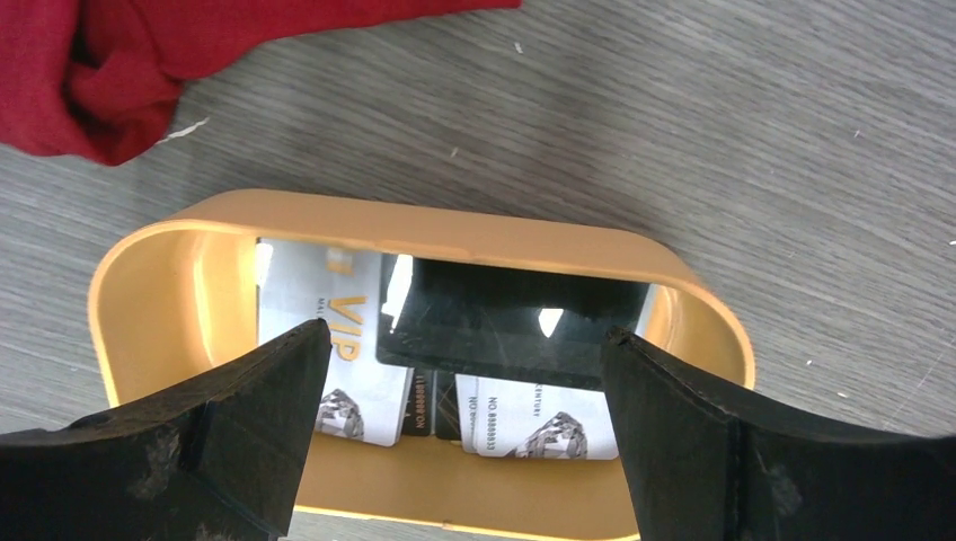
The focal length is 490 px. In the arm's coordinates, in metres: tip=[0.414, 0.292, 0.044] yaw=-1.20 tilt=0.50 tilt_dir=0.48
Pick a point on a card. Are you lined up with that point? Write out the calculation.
Card: pixel (539, 422)
Where the gripper would land: (465, 315)
Error right in the image ≈ 0.027 m
Error up in the image ≈ -0.045 m
Image right, in the arm's axes = (cos(yaw), sin(yaw)) = (cos(-1.20), sin(-1.20)) = (0.362, -0.932)
Image up, in the arm's axes = (-sin(yaw), cos(yaw)) = (0.932, 0.362)
Move = error right * image right + error up * image up = 0.027 * (0.362, -0.932) + (-0.045) * (0.932, 0.362) = (-0.032, -0.041) m
Target = tip + move = (0.414, 0.292) + (-0.032, -0.041) = (0.382, 0.251) m
Length of the move = sqrt((-0.032)^2 + (-0.041)^2) = 0.052 m
Lined up (within 0.02 m)? 0.052 >= 0.02, so no
